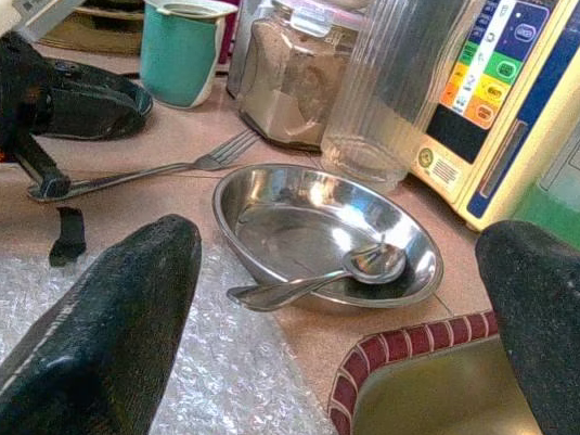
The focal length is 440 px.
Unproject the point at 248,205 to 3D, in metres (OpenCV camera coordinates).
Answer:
(-0.031, -0.009, 0.327)

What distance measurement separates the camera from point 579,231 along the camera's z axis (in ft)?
1.024

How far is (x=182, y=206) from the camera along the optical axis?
32.1 centimetres

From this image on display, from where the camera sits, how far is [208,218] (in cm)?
31.6

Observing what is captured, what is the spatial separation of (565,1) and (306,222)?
0.255m

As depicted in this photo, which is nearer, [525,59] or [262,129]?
[525,59]

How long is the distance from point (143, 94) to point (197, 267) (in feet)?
1.261

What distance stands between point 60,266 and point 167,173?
0.152 metres

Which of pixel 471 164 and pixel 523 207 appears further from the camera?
pixel 471 164

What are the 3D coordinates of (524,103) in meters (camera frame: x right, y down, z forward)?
(0.190, -0.092, 0.341)

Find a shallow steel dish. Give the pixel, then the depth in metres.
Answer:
(323, 232), 0.343 metres

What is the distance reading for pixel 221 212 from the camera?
27.7 centimetres

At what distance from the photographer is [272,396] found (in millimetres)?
185

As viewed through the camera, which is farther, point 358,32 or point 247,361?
point 358,32

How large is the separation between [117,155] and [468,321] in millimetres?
303

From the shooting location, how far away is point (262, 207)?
0.336m

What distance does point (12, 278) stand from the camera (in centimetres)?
20.6

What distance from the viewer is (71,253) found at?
0.773ft
